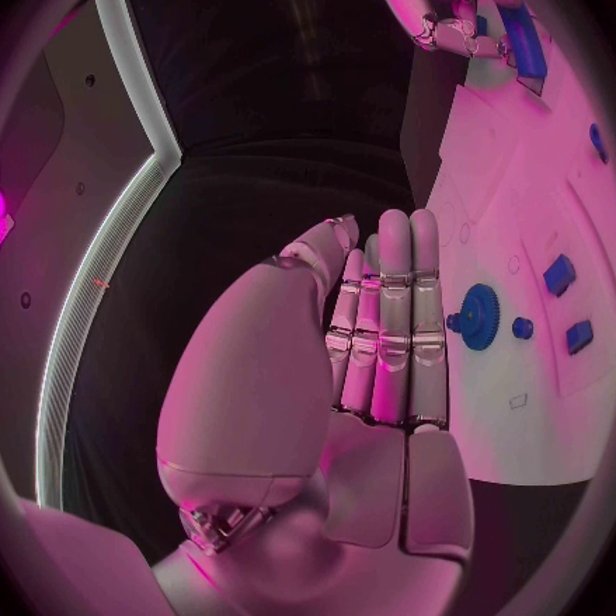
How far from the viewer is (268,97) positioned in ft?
2.367

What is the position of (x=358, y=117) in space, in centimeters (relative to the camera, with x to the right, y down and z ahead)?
(24.1, -70.7, 69.5)

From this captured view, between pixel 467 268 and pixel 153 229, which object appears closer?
pixel 467 268

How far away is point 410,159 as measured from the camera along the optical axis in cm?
41.3

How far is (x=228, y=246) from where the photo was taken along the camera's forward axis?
731 millimetres

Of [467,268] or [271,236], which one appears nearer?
[467,268]

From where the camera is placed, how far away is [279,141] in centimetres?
89.9

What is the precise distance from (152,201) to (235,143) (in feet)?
2.245

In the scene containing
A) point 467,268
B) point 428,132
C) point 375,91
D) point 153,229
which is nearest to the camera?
point 467,268

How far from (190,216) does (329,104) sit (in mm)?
828

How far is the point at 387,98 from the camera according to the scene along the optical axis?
59.8 centimetres

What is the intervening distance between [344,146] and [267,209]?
0.477 metres

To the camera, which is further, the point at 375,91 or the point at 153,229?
the point at 153,229

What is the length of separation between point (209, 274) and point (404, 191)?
0.864 meters

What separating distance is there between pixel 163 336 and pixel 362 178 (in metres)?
1.012

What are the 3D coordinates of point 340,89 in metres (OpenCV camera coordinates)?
(0.150, -0.774, 0.620)

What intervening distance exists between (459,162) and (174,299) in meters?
0.952

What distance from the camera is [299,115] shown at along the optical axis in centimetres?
77.1

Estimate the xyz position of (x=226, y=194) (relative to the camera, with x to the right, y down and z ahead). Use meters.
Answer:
(-0.406, -0.453, 0.834)

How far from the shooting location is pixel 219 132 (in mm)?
929

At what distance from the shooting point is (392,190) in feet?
2.320

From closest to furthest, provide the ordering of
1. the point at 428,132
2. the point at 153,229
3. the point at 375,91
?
the point at 428,132 < the point at 375,91 < the point at 153,229

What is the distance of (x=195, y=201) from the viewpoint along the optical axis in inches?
34.31
